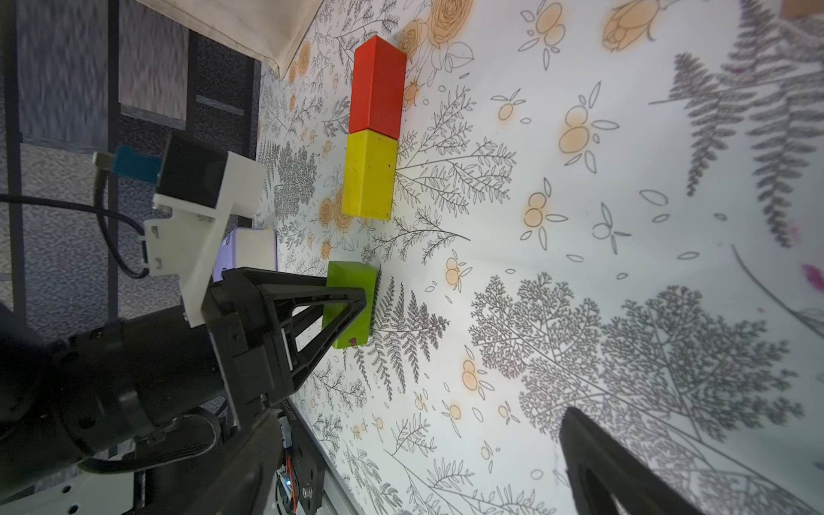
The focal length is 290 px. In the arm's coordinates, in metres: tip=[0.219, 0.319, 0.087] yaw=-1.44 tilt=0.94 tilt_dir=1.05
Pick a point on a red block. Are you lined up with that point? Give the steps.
Red block: pixel (379, 59)
Going straight down, the gripper lands at: (531, 371)
Error right in the image ~ -0.096 m
Error up in the image ~ 0.189 m
Image right, in the arm's axes = (cos(yaw), sin(yaw)) = (cos(-1.44), sin(-1.44)) = (0.130, -0.991)
Image up, in the arm's axes = (-sin(yaw), cos(yaw)) = (0.991, 0.130)
Move = error right * image right + error up * image up = -0.096 * (0.130, -0.991) + 0.189 * (0.991, 0.130) = (0.175, 0.120) m
Target = tip + move = (0.219, 0.319) + (0.175, 0.120) = (0.394, 0.439) m
Distance to move = sqrt(0.175**2 + 0.120**2) = 0.212 m
Lined up (within 0.02 m)? 0.212 >= 0.02, so no
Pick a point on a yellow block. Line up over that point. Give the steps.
Yellow block: pixel (370, 147)
Going straight down, the gripper lands at: (531, 371)
Error right in the image ~ -0.107 m
Error up in the image ~ 0.133 m
Image right, in the arm's axes = (cos(yaw), sin(yaw)) = (cos(-1.44), sin(-1.44)) = (0.130, -0.991)
Image up, in the arm's axes = (-sin(yaw), cos(yaw)) = (0.991, 0.130)
Move = error right * image right + error up * image up = -0.107 * (0.130, -0.991) + 0.133 * (0.991, 0.130) = (0.118, 0.123) m
Target = tip + move = (0.219, 0.319) + (0.118, 0.123) = (0.337, 0.442) m
Distance to move = sqrt(0.118**2 + 0.123**2) = 0.170 m
Already lined up (within 0.02 m)? 0.170 >= 0.02, so no
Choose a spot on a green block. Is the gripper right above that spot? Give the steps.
Green block: pixel (344, 274)
Going straight down, the gripper lands at: (531, 371)
Error right in the image ~ -0.130 m
Error up in the image ~ 0.045 m
Image right, in the arm's axes = (cos(yaw), sin(yaw)) = (cos(-1.44), sin(-1.44)) = (0.130, -0.991)
Image up, in the arm's axes = (-sin(yaw), cos(yaw)) = (0.991, 0.130)
Move = error right * image right + error up * image up = -0.130 * (0.130, -0.991) + 0.045 * (0.991, 0.130) = (0.028, 0.135) m
Target = tip + move = (0.219, 0.319) + (0.028, 0.135) = (0.247, 0.454) m
Distance to move = sqrt(0.028**2 + 0.135**2) = 0.138 m
Lined up (within 0.02 m)? 0.138 >= 0.02, so no
